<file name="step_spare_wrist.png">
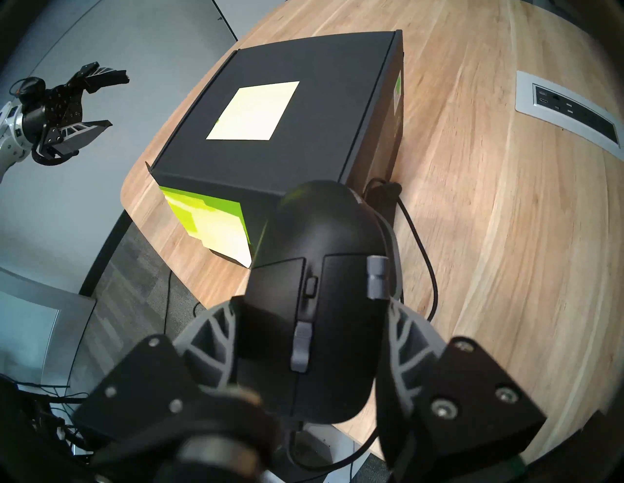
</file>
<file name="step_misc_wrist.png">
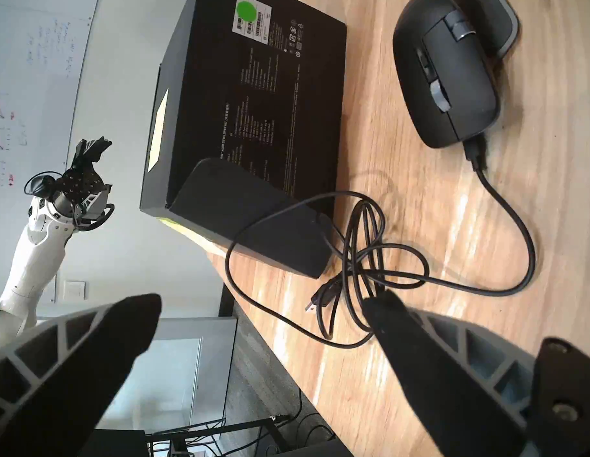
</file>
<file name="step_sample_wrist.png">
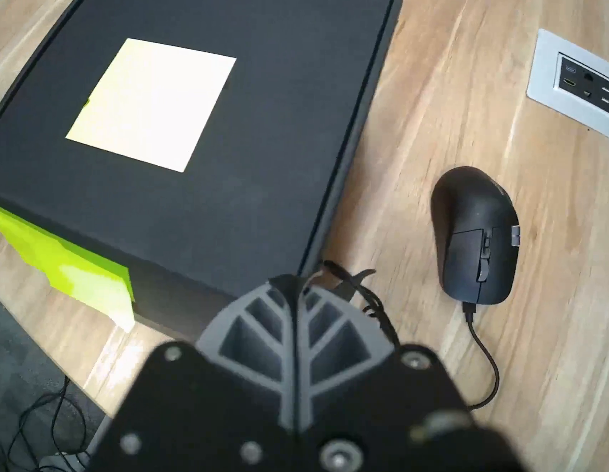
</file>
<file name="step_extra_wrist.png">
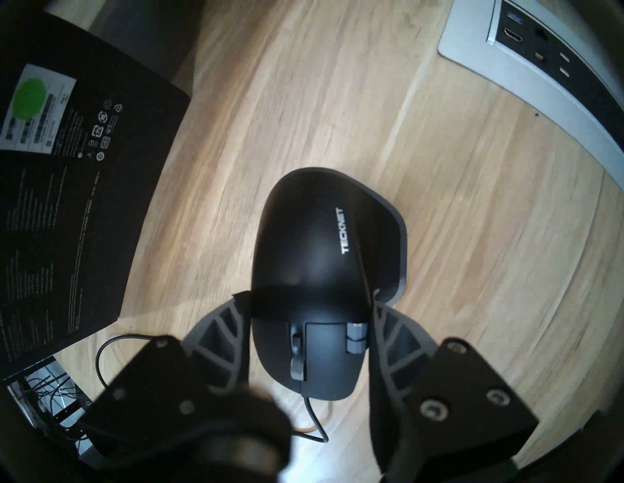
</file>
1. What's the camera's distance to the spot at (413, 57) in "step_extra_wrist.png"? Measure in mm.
About 136 millimetres
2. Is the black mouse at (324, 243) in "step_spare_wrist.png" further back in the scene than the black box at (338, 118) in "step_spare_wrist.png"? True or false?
False
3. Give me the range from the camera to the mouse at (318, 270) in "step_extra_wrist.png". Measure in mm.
About 94 millimetres
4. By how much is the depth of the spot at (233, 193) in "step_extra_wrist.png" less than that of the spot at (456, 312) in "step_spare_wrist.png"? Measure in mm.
70 millimetres
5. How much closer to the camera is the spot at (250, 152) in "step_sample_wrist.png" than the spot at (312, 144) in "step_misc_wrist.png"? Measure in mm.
114 millimetres
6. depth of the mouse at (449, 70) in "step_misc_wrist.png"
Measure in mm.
About 168 millimetres
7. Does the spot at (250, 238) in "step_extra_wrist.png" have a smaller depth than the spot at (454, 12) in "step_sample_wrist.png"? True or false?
True
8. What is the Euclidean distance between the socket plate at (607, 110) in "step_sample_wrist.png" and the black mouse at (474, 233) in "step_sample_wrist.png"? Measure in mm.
About 268 millimetres
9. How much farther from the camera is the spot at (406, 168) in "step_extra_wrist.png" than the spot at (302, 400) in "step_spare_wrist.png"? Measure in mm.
57 millimetres
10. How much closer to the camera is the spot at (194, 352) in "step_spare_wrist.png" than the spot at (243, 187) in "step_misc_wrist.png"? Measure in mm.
155 millimetres
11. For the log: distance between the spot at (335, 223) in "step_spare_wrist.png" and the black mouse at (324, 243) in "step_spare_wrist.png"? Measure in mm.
About 11 millimetres
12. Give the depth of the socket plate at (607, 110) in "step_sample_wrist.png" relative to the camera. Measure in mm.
About 345 millimetres
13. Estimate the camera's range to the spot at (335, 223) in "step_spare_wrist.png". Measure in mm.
About 104 millimetres
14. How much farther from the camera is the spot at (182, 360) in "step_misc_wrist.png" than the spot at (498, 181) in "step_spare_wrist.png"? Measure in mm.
1927 millimetres
